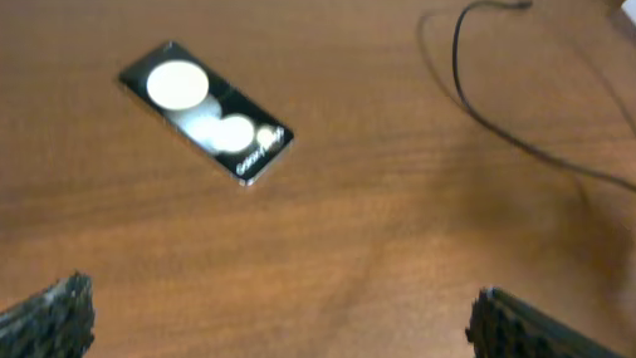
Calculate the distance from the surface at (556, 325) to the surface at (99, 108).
About 379 millimeters, straight-line.

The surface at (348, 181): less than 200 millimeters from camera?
no

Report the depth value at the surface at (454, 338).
Around 326 millimeters.

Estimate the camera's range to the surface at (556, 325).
The depth is 77 millimeters.

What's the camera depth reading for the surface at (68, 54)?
Approximately 375 millimeters.

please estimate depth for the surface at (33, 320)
Depth: 72 millimeters.

